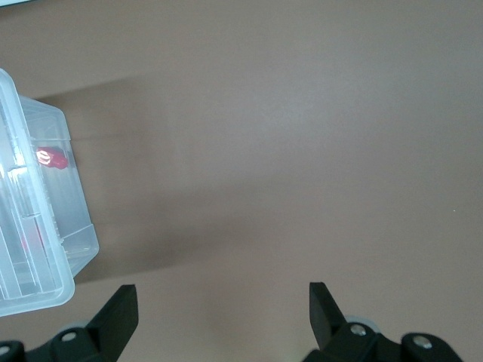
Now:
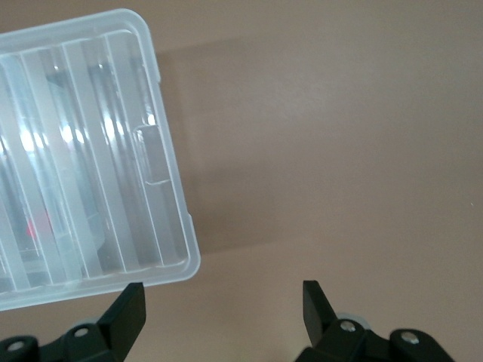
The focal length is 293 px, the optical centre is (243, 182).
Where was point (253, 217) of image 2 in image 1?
[238, 227]
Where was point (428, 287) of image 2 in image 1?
[416, 294]
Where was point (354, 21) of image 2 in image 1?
[327, 37]
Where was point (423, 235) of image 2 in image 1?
[407, 242]
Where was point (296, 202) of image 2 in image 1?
[280, 211]
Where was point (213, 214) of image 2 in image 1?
[200, 225]
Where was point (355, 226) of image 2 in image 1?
[339, 234]
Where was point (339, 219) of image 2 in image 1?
[322, 227]
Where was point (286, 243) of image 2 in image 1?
[271, 252]
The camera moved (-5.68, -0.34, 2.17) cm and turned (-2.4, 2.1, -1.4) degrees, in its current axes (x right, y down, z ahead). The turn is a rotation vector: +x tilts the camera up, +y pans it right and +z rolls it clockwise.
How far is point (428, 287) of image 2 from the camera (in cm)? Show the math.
Same point in image 1: (416, 294)
Lens distortion: small
Corrected for the turn = (416, 294) rotated by (2.4, -2.1, 1.4) degrees = (397, 282)
Shift in x = 397 - 428 = -31 px
Pixels from centre = 397 - 243 = 154 px
Depth = (focal length * move right - pixels from centre * move ahead) / shift = (293 * (-5.68) - 154 * 2.17) / (-31) = (-1664.24 - 334.18) / (-31) = -1998.42 / (-31) = 64.5 cm
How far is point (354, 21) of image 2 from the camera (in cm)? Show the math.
Same point in image 1: (327, 37)
Lens distortion: small
Corrected for the turn = (327, 37) rotated by (2.4, -2.1, 1.4) degrees = (321, 25)
Shift in x = 321 - 354 = -33 px
Pixels from centre = 321 - 243 = 78 px
Depth = (focal length * move right - pixels from centre * move ahead) / shift = (293 * (-5.68) - 78 * 2.17) / (-33) = (-1664.24 - 169.26) / (-33) = -1833.5 / (-33) = 55.6 cm
